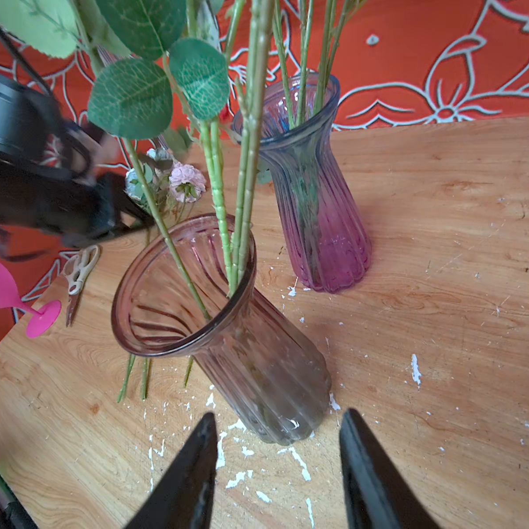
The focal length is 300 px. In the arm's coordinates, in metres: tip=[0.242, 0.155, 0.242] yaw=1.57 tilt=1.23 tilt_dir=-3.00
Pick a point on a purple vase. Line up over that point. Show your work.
Purple vase: at (327, 239)
Spot straight below the gripper: (377, 504)
Gap right in the image ≈ 0.000 m
Gap up in the image ≈ 0.215 m
Image right, in the arm's axes = (cos(yaw), sin(yaw)) = (cos(1.57), sin(1.57)) = (0.001, 1.000)
Image up, in the arm's axes = (-sin(yaw), cos(yaw)) = (-1.000, 0.001)
Move = gap right × image right + gap up × image up = 0.000 × (0.001, 1.000) + 0.215 × (-1.000, 0.001) = (-0.215, 0.000) m
Target = tip + move = (0.242, 0.155) + (-0.215, 0.000) = (0.027, 0.155) m
Distance to move = √((-0.215)² + 0.000²) = 0.215 m
Lined up to begin with (within 0.02 m)? 0.215 ≥ 0.02, so no
